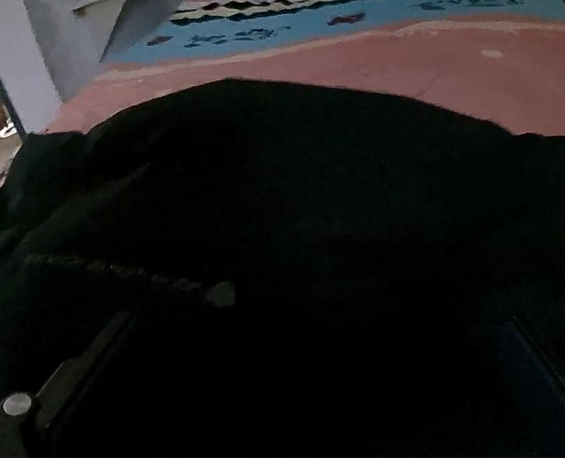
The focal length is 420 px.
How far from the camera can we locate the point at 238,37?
2.888 feet

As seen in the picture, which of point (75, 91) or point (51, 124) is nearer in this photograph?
point (51, 124)

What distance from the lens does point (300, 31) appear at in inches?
32.39

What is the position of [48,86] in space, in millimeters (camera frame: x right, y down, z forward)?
(-734, -420, 1105)

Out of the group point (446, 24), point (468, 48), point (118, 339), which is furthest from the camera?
point (446, 24)

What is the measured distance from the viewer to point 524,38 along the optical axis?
0.584 m

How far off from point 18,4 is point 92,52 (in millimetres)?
335

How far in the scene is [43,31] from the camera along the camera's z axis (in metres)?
1.020

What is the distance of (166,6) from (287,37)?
73.7 cm

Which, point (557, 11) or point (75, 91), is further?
point (75, 91)

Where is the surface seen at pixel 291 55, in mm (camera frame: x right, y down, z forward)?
(12, -306, 703)

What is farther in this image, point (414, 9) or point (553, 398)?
point (414, 9)

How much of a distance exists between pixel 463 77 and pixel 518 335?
0.520 m

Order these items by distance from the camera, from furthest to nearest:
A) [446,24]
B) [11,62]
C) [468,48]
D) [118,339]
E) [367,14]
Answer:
1. [11,62]
2. [367,14]
3. [446,24]
4. [468,48]
5. [118,339]

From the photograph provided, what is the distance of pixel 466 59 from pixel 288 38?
39.2 cm

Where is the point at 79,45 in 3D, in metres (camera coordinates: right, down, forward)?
(-0.675, -0.577, 1.166)

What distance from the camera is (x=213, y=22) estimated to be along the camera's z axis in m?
1.004

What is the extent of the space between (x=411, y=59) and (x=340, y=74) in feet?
0.374

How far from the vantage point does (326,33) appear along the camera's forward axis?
778mm

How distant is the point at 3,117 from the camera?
238.6 cm

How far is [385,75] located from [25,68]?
111.6 centimetres

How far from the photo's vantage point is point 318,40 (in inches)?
29.07

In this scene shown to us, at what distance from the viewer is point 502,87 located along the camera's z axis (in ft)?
1.569
